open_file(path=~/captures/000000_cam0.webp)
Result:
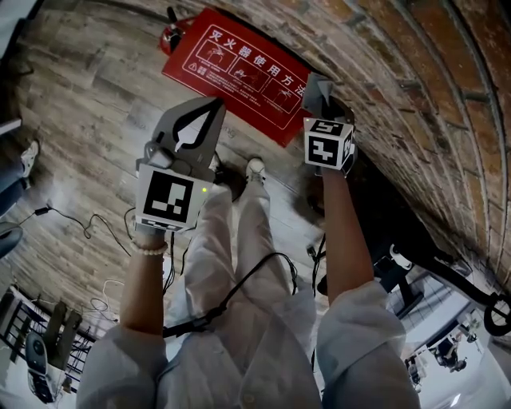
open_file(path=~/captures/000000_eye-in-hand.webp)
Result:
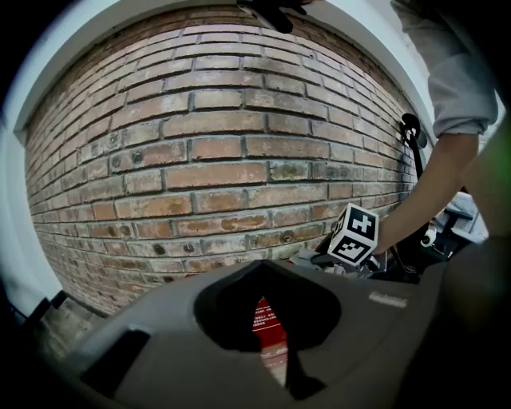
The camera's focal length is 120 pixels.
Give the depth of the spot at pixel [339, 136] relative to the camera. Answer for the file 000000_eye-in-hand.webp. ~29.8 cm
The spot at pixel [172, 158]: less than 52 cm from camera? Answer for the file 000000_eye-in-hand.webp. yes
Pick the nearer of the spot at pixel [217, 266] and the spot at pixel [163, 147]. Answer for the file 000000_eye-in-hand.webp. the spot at pixel [163, 147]
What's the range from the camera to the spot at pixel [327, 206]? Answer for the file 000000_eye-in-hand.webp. ~34.0 cm
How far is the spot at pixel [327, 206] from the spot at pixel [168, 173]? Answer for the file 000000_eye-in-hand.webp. ~43.4 cm
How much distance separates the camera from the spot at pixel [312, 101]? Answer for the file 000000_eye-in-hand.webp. ~25.7 cm
